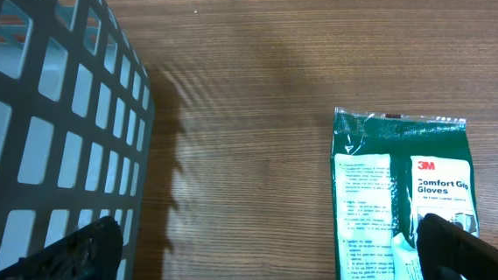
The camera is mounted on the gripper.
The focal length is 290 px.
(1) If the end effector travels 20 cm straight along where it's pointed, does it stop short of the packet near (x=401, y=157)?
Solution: no
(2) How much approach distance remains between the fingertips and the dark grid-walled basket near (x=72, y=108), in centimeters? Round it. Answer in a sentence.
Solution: The forward distance from the fingertips along the approach axis to the dark grid-walled basket near (x=72, y=108) is 6 cm.
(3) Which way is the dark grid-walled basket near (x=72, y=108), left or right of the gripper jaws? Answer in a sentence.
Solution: To line up with the dark grid-walled basket near (x=72, y=108), the gripper must shift left.
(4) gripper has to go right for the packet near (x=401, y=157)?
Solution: yes
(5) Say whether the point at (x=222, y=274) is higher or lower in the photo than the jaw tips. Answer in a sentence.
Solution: The point at (x=222, y=274) is lower in the photo.
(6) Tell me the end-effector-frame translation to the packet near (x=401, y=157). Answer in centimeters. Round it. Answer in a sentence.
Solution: The fingertips will meet the packet near (x=401, y=157) after a gripper-frame move of 12 cm right, 7 cm down and 16 cm forward.
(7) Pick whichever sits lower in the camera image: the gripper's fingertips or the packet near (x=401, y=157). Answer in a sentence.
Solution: The gripper's fingertips are lower in the camera image.
